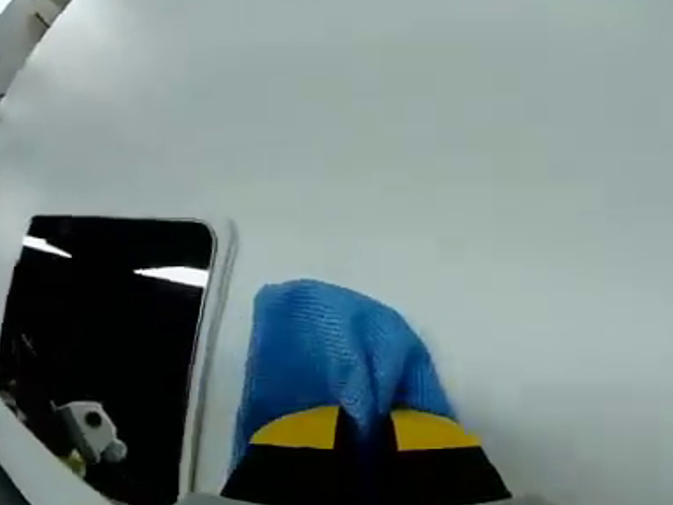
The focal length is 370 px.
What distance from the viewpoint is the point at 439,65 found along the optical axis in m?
0.159

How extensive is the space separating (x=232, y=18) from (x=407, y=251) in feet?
0.707

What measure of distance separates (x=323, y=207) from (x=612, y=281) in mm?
119

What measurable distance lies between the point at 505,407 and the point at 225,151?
16.6cm

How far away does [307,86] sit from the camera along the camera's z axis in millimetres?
174

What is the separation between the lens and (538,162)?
0.131 metres

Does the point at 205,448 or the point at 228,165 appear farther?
the point at 228,165

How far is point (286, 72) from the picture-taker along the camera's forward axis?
0.182 metres

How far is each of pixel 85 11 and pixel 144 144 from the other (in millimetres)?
448

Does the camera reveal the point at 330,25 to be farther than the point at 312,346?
Yes

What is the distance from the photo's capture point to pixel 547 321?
113 mm

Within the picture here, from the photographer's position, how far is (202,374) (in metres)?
0.136

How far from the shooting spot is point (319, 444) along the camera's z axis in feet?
0.278

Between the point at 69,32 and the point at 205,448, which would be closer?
the point at 205,448

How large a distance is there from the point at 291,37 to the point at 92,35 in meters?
0.318

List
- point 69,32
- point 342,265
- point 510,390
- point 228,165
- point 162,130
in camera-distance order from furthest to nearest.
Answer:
point 69,32, point 162,130, point 228,165, point 342,265, point 510,390

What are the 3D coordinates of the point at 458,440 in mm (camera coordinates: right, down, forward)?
(32, 50, 85)

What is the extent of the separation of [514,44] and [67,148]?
0.318 m

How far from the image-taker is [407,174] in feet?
0.473

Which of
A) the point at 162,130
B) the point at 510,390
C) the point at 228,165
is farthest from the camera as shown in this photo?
the point at 162,130

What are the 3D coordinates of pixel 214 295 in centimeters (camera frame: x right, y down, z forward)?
(-5.0, 1.8, 14.6)

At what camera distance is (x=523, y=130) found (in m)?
0.137

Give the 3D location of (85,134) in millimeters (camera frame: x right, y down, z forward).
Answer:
(-195, -90, 226)
